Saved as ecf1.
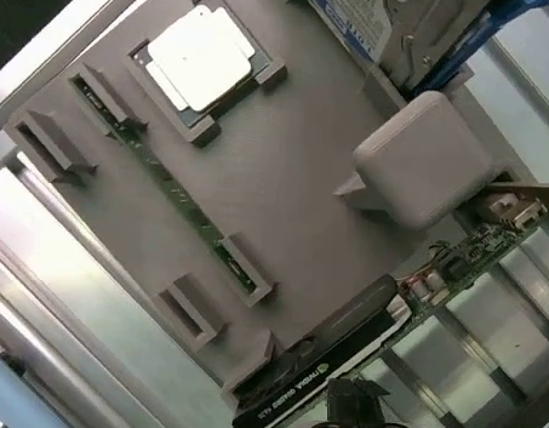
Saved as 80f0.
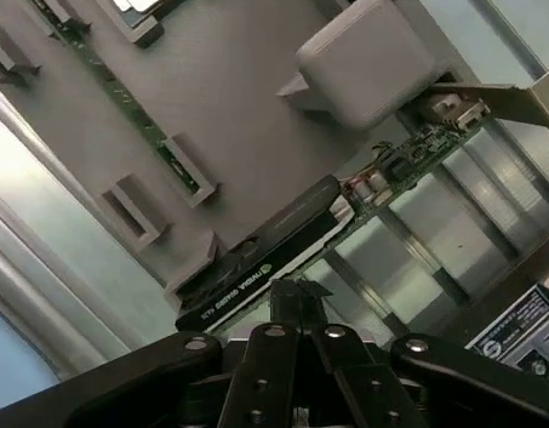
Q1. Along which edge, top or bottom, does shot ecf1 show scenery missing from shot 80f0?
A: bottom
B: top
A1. B

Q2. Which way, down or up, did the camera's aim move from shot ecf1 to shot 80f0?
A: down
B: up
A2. A

